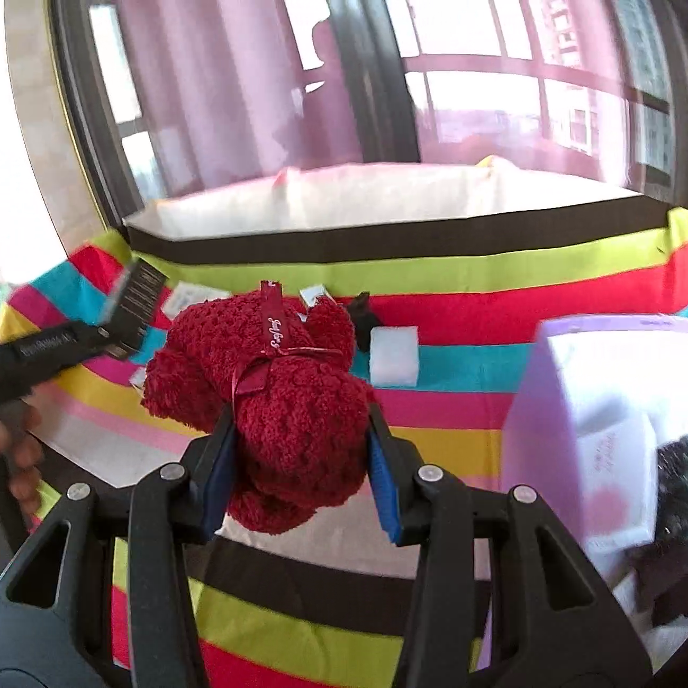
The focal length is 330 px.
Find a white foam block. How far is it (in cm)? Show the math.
Pixel: (392, 366)
Edges: (370, 356), (418, 356)
Apparent span = 418 - 370 = 48 px
Real span: about 4.5 cm
Depth = focal length * real span / apparent span = 330 * 4.5 / 48 = 30.9 cm
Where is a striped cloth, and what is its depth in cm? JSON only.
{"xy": [310, 605], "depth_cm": 15.6}
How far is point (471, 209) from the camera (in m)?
0.299
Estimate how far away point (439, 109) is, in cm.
30.2
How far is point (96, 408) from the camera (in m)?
0.342
